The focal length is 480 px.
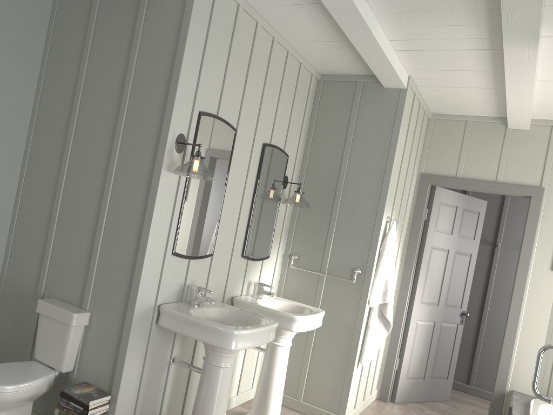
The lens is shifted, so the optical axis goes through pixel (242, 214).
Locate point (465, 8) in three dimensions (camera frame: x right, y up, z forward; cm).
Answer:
(118, 109, 253)

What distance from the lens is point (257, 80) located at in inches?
127

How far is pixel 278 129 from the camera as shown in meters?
3.61

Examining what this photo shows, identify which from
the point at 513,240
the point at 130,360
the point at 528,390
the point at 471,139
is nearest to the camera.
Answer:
the point at 130,360

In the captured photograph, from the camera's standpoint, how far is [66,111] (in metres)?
2.98

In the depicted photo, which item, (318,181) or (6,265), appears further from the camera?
(318,181)

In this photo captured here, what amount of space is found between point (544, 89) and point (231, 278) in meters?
2.63

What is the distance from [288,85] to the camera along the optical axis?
11.9 feet

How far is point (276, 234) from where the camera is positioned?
152 inches

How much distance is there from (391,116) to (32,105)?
8.58ft

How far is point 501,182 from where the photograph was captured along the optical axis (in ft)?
13.9

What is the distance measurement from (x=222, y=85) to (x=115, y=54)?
2.12ft

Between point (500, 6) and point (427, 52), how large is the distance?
752 millimetres

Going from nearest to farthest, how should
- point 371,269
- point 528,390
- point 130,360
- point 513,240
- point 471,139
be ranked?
point 130,360 → point 371,269 → point 528,390 → point 471,139 → point 513,240

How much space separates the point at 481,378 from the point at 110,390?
4.41 m

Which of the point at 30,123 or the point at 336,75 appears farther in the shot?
the point at 336,75

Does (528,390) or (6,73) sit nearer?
(6,73)

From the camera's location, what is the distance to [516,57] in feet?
9.09

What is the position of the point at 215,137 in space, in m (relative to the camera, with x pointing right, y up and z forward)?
(-0.17, 0.47, 2.90)

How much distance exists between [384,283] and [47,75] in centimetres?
286

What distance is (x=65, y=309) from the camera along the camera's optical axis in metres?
2.64

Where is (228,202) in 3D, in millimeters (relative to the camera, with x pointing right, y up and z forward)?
(-96, 80, 3176)

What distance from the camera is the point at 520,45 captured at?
261 cm
